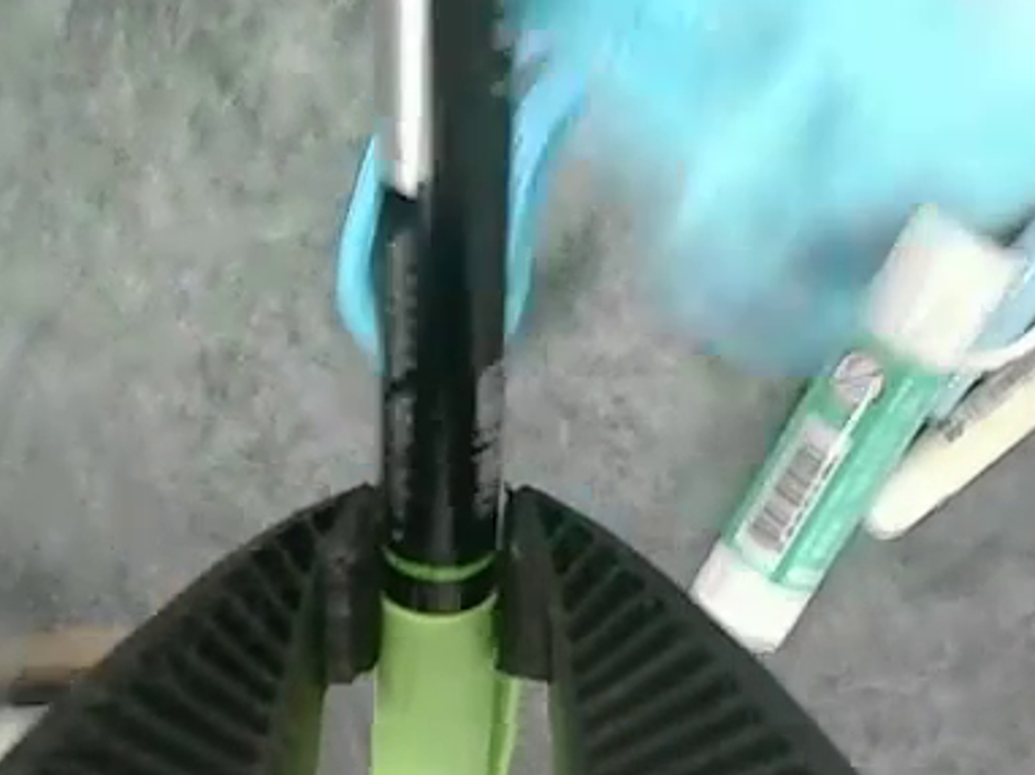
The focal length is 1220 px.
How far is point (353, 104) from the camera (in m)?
0.20
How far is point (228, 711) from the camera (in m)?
0.10
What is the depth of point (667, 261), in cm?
21.5
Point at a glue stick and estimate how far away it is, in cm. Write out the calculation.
Location: (946, 277)
Edge pixels: (803, 401), (897, 460)
Size in pixels = √((897 − 803)² + (460 − 401)²) = 111 px
True size ≈ 2.0 cm
Depth = focal length × true size ÷ size in pixels = 1220 × 2.0 ÷ 111 = 22.0 cm
